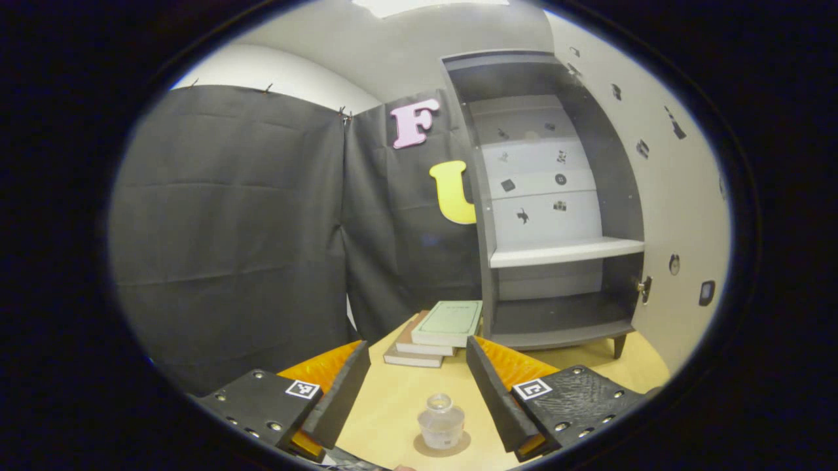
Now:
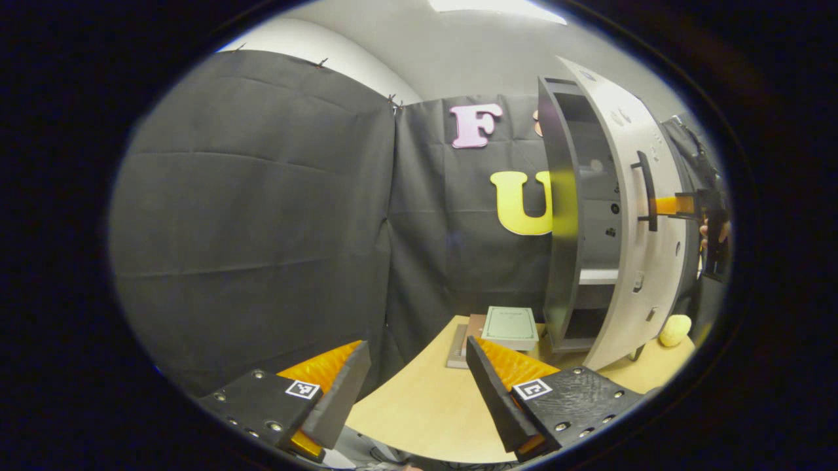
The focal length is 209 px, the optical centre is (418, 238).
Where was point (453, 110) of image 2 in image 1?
[393, 112]
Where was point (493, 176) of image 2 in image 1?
[432, 170]
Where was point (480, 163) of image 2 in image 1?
[421, 158]
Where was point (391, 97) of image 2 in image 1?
[342, 109]
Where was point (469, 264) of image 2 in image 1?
[420, 258]
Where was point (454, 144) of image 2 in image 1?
[395, 145]
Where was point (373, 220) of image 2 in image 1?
[327, 227]
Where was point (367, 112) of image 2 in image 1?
[315, 128]
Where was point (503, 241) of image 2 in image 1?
[448, 233]
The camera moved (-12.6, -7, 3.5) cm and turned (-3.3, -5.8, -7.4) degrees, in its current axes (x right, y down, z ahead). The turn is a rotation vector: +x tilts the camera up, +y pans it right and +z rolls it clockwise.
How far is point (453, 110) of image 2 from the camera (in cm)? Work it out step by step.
Match in image 1: (393, 112)
Lens distortion: too large to triangulate
Depth by eye ≈ 90.2 cm
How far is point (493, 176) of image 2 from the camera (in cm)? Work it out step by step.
Match in image 1: (432, 170)
Lens distortion: too large to triangulate
Depth by eye ≈ 79.9 cm
